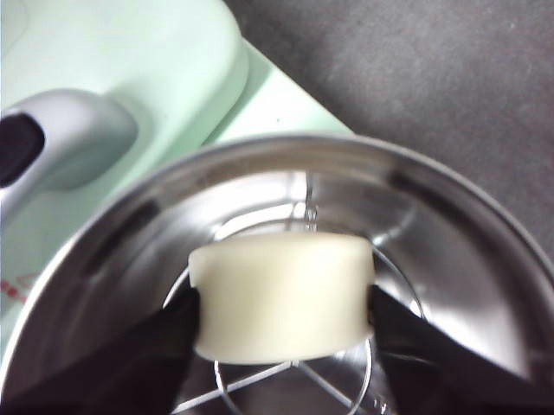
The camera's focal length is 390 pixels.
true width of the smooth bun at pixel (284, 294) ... 0.032 metres
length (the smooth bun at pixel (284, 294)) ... 0.046 metres
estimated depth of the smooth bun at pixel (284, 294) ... 0.100 metres
